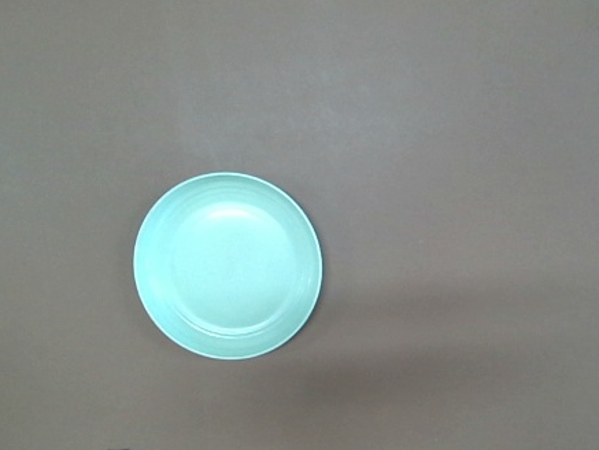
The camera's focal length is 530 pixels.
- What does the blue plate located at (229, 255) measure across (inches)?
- 7.7 inches
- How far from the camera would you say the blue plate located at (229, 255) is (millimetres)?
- 575 millimetres
